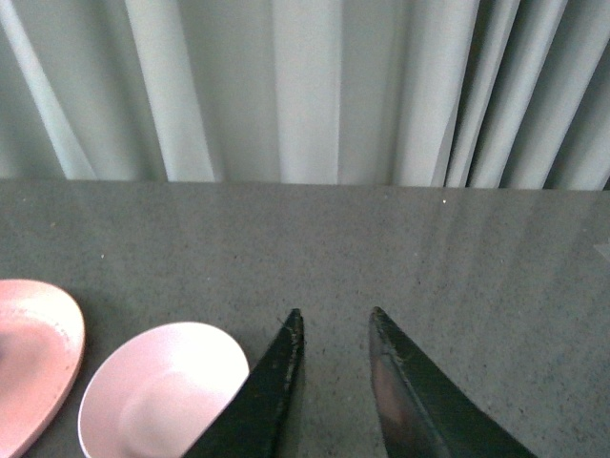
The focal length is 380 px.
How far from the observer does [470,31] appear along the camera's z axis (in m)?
0.427

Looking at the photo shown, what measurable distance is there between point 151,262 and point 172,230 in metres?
0.067

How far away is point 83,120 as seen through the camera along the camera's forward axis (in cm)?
55.2

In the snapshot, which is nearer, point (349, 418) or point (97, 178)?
point (349, 418)

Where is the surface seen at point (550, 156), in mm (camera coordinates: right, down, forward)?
(349, -109, 535)

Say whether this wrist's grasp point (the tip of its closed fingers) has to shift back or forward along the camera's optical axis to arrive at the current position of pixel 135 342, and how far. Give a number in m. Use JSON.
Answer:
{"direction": "forward", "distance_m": 0.204}

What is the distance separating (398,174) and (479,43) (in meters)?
0.208

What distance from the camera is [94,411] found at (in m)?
0.270

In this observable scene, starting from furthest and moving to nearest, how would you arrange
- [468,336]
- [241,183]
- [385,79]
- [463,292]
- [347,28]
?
[241,183] → [385,79] → [347,28] → [463,292] → [468,336]

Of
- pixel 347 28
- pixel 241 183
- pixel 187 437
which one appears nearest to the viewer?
pixel 187 437

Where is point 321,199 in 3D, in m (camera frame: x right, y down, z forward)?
(0.025, -0.051, 0.571)

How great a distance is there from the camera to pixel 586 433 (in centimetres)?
28.2

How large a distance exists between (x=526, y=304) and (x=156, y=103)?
532 mm

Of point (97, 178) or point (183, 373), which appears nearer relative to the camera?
point (183, 373)

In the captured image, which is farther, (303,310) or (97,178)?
(97,178)

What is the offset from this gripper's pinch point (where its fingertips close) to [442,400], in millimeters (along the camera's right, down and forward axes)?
(16, 7, -34)

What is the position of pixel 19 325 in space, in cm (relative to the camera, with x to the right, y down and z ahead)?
(-27.8, 9.0, 36.6)

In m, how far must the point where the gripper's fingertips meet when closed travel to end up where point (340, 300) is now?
0.301

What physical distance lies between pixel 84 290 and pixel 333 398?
29.2 centimetres

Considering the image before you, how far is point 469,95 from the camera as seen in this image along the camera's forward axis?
19.26 inches

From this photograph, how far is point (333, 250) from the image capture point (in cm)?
46.7

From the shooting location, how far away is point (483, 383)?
31.8 cm

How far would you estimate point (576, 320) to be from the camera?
1.226 ft

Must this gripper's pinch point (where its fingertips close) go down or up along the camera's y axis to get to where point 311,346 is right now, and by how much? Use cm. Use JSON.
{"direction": "down", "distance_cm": 8.1}

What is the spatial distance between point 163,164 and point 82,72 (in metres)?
0.171

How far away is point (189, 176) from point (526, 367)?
520 millimetres

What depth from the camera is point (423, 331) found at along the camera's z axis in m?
0.362
